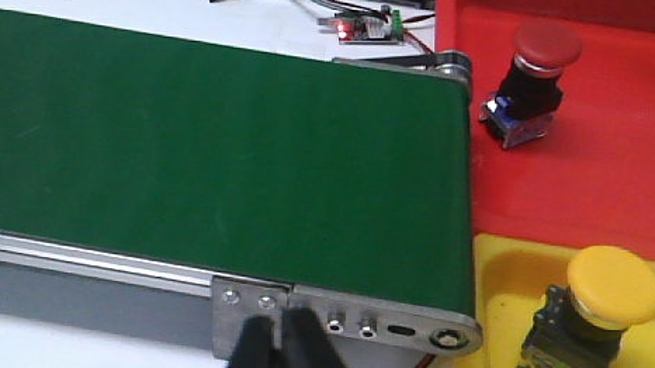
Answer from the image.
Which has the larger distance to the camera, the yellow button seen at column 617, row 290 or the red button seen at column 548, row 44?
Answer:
the red button
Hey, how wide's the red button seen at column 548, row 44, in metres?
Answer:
0.036 m
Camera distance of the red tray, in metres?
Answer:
0.435 m
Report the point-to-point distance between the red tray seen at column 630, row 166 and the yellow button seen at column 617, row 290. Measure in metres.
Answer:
0.179 m
